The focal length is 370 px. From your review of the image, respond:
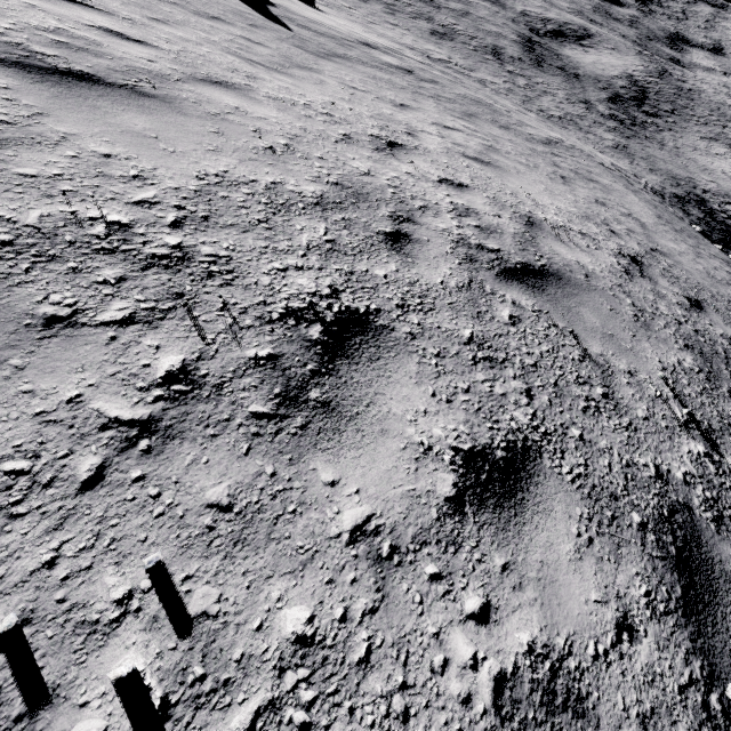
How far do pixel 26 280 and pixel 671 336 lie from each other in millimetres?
5392

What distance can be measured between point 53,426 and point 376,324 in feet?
4.96

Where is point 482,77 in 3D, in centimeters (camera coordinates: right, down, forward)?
(987, -2431, 3081)

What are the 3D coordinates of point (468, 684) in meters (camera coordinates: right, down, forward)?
(0.33, 1.02, 1.17)

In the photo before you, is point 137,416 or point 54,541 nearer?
point 54,541

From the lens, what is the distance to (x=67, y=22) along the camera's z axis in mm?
3674

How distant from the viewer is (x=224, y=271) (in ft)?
6.52

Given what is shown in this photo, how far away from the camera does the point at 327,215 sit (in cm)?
283

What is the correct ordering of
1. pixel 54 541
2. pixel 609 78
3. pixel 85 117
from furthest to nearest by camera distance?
pixel 609 78 > pixel 85 117 > pixel 54 541

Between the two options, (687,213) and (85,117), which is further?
(687,213)

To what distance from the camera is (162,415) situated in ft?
4.43

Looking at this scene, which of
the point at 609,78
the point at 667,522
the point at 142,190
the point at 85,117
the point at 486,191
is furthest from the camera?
the point at 609,78

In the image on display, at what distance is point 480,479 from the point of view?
5.62ft

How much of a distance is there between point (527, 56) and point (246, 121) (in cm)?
5839

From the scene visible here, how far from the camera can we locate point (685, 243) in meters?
9.30

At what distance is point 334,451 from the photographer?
1.51 m

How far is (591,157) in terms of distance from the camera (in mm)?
14406

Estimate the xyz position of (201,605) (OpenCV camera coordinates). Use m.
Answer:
(-0.47, 0.69, 1.04)

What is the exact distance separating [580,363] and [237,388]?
2.51m

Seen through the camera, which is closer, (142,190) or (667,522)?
(667,522)

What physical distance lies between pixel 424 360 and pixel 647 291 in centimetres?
440

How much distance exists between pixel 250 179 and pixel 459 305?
6.01 feet

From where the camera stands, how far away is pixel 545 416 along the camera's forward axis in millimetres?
2203
